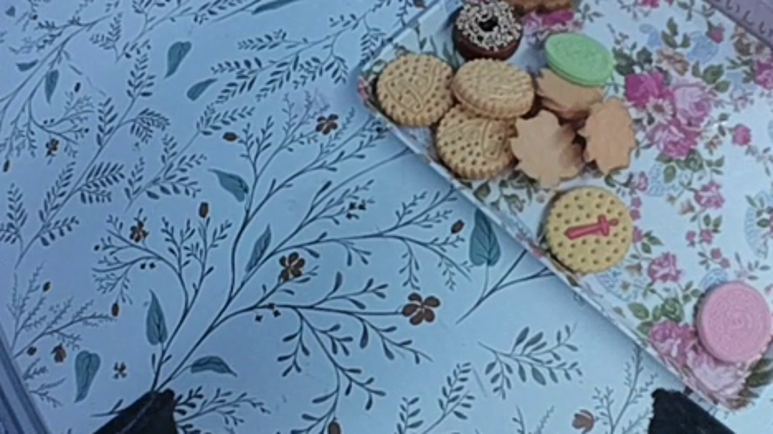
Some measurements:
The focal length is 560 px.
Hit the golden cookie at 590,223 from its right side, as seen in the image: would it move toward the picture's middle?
Yes.

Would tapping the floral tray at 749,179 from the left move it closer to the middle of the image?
No.

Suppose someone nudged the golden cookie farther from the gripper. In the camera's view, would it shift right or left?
Right.

